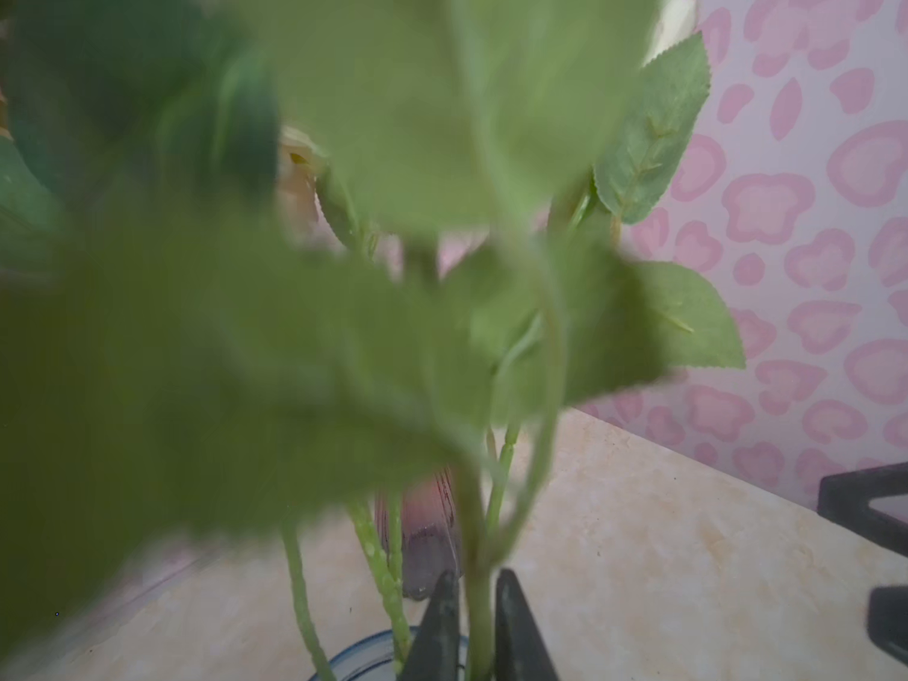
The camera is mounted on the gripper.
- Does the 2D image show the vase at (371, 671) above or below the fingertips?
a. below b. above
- a. below
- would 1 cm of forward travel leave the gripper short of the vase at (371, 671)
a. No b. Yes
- b. Yes
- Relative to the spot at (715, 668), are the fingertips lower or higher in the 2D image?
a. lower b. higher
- b. higher
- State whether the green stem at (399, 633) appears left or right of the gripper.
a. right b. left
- b. left
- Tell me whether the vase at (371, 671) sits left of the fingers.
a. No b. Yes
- b. Yes
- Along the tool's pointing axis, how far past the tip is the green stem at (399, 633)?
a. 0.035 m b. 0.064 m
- a. 0.035 m
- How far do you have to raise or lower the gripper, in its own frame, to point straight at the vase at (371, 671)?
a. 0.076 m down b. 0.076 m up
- a. 0.076 m down
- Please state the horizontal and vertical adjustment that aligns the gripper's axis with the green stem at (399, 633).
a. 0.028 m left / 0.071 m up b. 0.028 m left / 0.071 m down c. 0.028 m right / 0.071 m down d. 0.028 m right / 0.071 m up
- b. 0.028 m left / 0.071 m down
